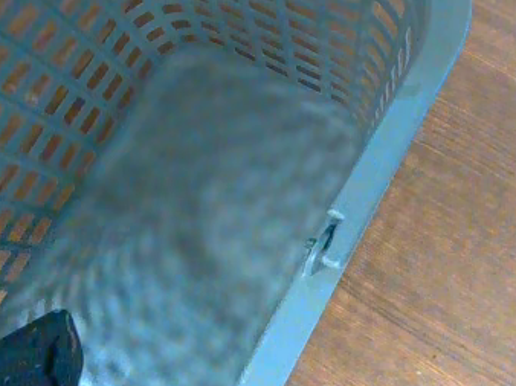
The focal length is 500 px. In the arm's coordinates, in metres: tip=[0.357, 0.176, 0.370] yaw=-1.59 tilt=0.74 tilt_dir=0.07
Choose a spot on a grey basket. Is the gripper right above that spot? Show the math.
Grey basket: at (28, 6)
Where the gripper would land: (357, 308)
Gap right in the picture: about -0.228 m
Gap up in the picture: about 0.203 m
Picture right, in the arm's axes = (cos(yaw), sin(yaw)) = (cos(-1.59), sin(-1.59)) = (-0.019, -1.000)
Picture up, in the arm's axes = (-sin(yaw), cos(yaw)) = (1.000, -0.019)
Move = gap right * picture right + gap up * picture up = -0.228 * (-0.019, -1.000) + 0.203 * (1.000, -0.019) = (0.207, 0.224) m
Target = tip + move = (0.357, 0.176) + (0.207, 0.224) = (0.564, 0.400) m
Distance to move = sqrt(0.207^2 + 0.224^2) = 0.305 m
Lined up (within 0.02 m)? 0.305 >= 0.02, so no
